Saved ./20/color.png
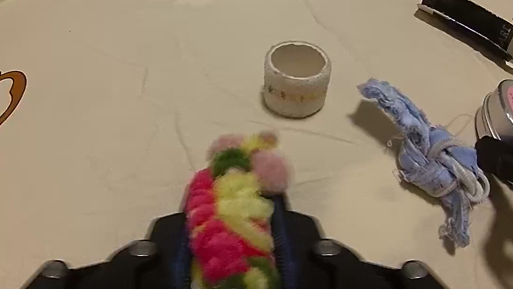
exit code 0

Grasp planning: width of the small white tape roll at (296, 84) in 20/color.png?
~32 millimeters
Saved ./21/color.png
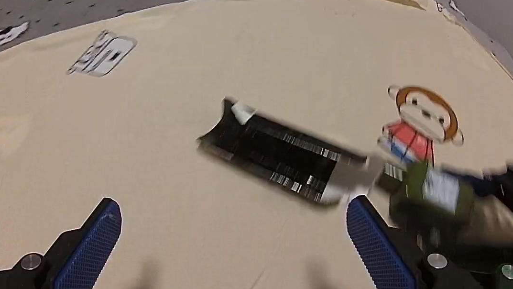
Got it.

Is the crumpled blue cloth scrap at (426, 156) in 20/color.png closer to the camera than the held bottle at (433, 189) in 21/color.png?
yes
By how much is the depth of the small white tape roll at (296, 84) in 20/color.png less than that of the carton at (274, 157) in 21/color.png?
79 millimeters
